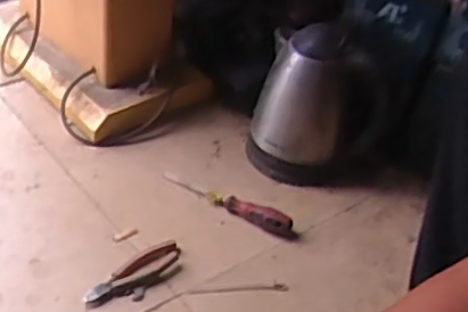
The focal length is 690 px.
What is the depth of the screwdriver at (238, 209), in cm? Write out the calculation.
Opposite edges: (166, 173), (296, 238)
Physical size across the view ≈ 22.6 cm
Size in pixels = √((296 - 166)² + (238 - 173)²) = 145 px
Depth = focal length × physical size / size in pixels = 690 × 22.6 / 145 = 107.5 cm
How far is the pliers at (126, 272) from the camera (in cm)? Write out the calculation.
Opposite edges: (87, 308), (176, 243)
Physical size across the view ≈ 15.1 cm
Size in pixels = √((176 - 87)² + (308 - 243)²) = 110 px
Depth = focal length × physical size / size in pixels = 690 × 15.1 / 110 = 94.7 cm
